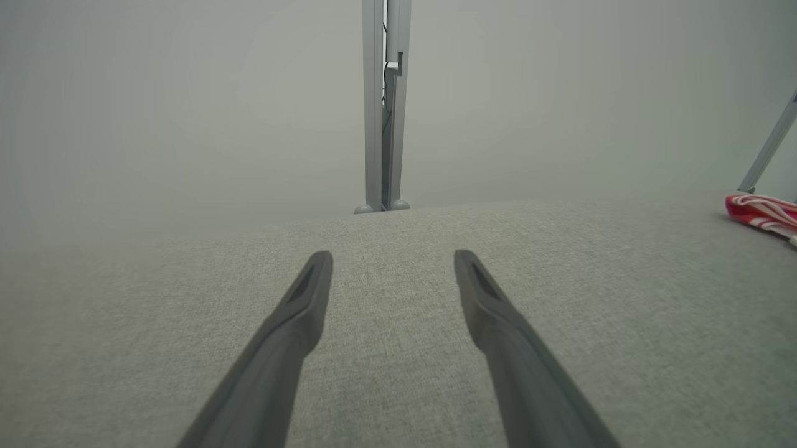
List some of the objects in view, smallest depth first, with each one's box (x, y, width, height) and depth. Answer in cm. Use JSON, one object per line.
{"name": "grey metal post", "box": [355, 0, 28, 213], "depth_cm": 48.8}
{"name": "grey metal post", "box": [385, 0, 27, 210], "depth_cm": 54.1}

